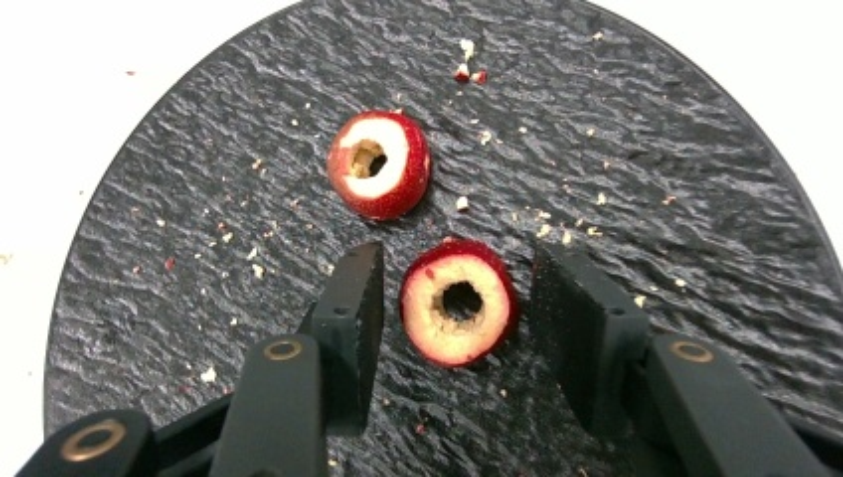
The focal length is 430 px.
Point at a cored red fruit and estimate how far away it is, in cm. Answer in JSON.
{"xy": [458, 293], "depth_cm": 11.3}
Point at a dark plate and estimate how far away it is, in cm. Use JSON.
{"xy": [639, 136], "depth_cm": 10.8}
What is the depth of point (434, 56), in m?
0.126
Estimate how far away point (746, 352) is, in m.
0.095
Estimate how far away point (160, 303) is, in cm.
13.7
